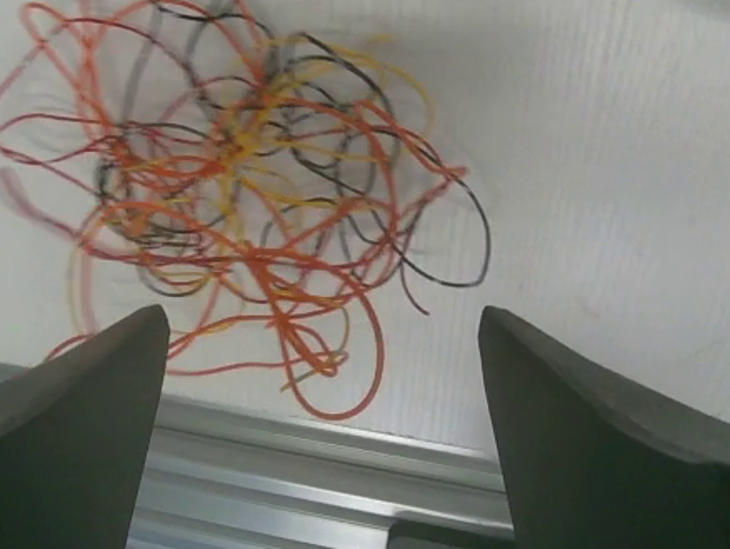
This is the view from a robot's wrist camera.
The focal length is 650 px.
Please tell me the depth of pixel (357, 54) as seen from the camera. (Unit: inches)
=> 10.0
Next, the distance between pixel (95, 428) and pixel (307, 367). (Unit: inches)
=> 8.6
How far back from the lens is pixel (214, 466) in inches?
=> 13.7
